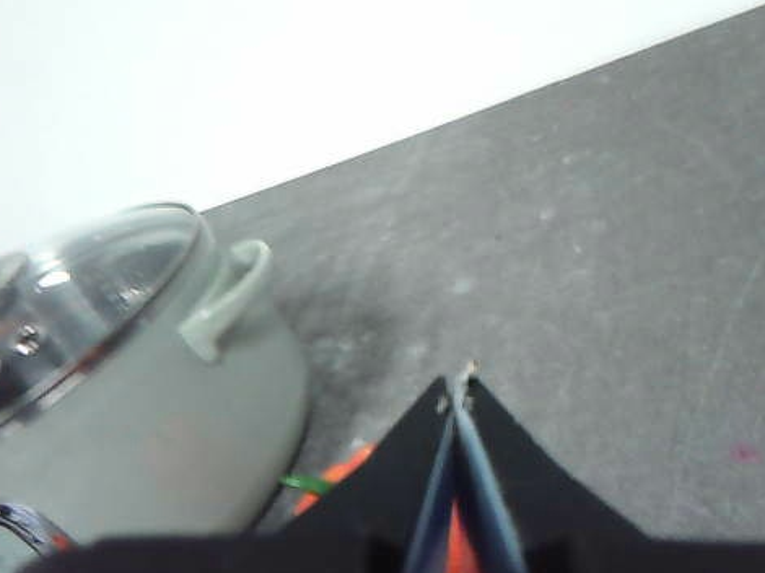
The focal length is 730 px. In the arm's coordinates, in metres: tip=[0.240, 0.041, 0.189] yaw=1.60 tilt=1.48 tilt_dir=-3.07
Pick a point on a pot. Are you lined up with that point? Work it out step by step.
Pot: at (118, 388)
Going straight down, the gripper lands: below the image
Error right in the image ≈ -0.182 m
Error up in the image ≈ 0.154 m
Image right, in the arm's axes = (cos(yaw), sin(yaw)) = (cos(1.60), sin(1.60)) = (-0.029, 1.000)
Image up, in the arm's axes = (-sin(yaw), cos(yaw)) = (-1.000, -0.029)
Move = error right × image right + error up × image up = -0.182 × (-0.029, 1.000) + 0.154 × (-1.000, -0.029) = (-0.149, -0.186) m
Target = tip + move = (0.240, 0.041) + (-0.149, -0.186) = (0.091, -0.145) m
Length of the move = √((-0.149)² + (-0.186)²) = 0.238 m
Lined up (within 0.02 m)? 0.238 ≥ 0.02, so no
